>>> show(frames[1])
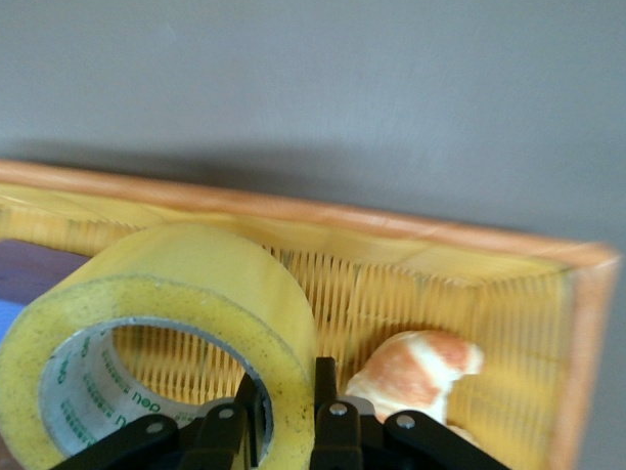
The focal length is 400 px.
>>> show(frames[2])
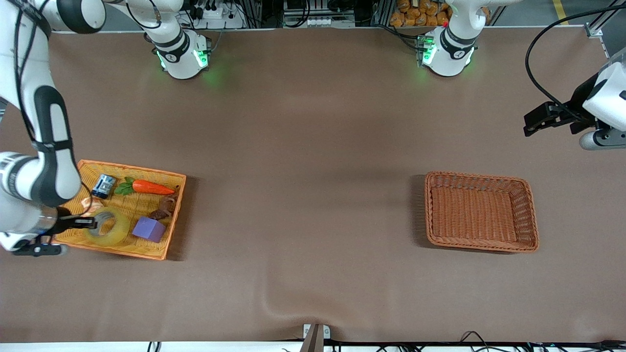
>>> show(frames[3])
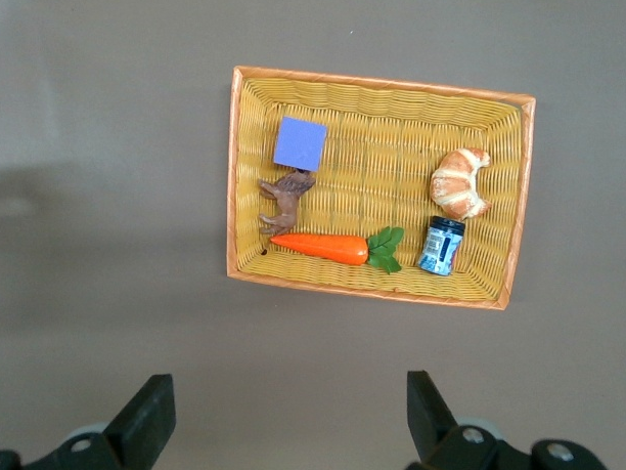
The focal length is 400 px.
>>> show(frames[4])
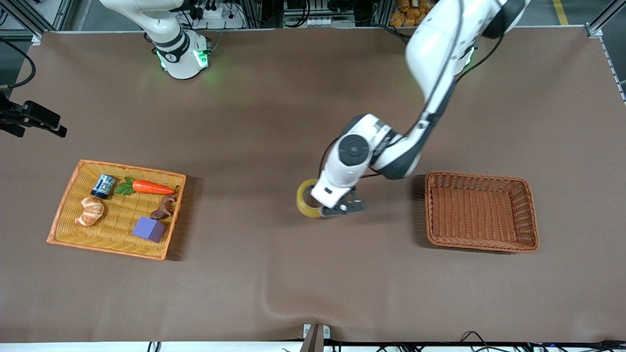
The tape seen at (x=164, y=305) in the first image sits 113 mm from the camera.
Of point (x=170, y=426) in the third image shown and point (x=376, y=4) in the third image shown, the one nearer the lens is point (x=170, y=426) in the third image shown.
